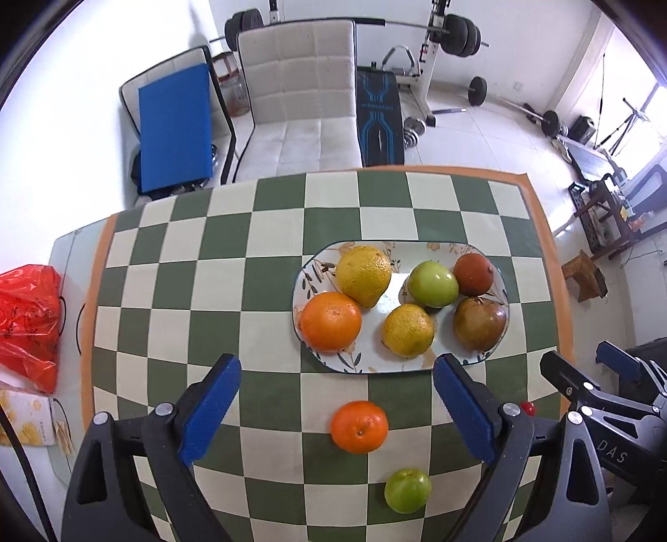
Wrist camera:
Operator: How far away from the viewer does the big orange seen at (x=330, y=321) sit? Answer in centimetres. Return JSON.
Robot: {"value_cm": 25}
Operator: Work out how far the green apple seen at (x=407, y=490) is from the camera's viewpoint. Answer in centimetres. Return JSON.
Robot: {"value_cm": 20}
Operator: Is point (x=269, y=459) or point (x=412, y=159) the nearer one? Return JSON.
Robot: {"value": "point (x=269, y=459)"}
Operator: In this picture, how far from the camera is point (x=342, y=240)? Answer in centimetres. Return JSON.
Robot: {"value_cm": 34}
